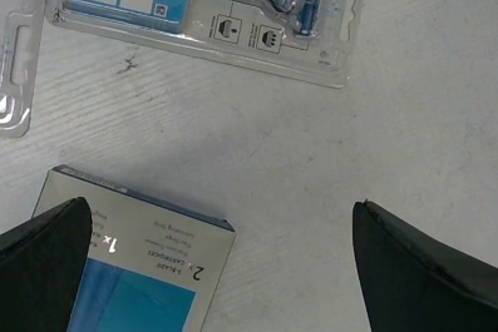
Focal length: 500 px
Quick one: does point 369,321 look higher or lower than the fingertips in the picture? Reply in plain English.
Point 369,321 is lower in the picture.
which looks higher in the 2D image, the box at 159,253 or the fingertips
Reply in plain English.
In the 2D image, the fingertips appear higher than the box at 159,253.
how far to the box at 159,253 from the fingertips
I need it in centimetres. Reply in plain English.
Measured at the fingertips, my distance to the box at 159,253 is 14.2cm.
